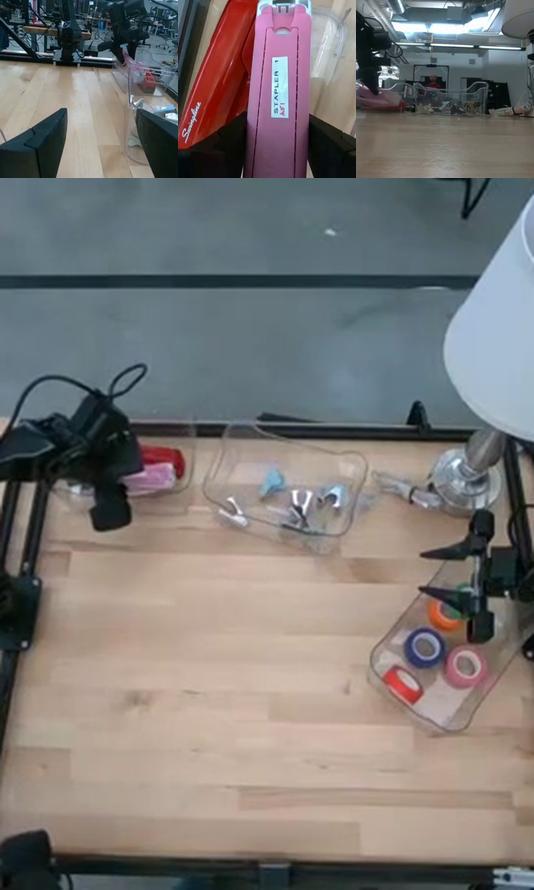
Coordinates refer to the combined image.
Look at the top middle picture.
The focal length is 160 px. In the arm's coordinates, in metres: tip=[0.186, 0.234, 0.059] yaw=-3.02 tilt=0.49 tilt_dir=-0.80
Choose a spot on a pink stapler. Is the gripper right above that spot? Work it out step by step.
Pink stapler: at (278, 89)
Spot straight below the gripper: (273, 118)
Offset right in the picture ≈ 0.007 m
Offset up in the picture ≈ 0.019 m
Picture right, in the arm's axes = (cos(yaw), sin(yaw)) = (cos(-3.02), sin(-3.02)) = (-0.993, -0.121)
Picture up, in the arm's axes = (-sin(yaw), cos(yaw)) = (0.121, -0.993)
Move = offset right × picture right + offset up × picture up = 0.007 × (-0.993, -0.121) + 0.019 × (0.121, -0.993) = (-0.005, -0.020) m
New position = tip + move = (0.186, 0.234) + (-0.005, -0.020) = (0.181, 0.214) m
Distance to move = √((-0.005)² + (-0.020)²) = 0.021 m
Lined up (within 0.02 m)? 0.021 ≥ 0.02, so no
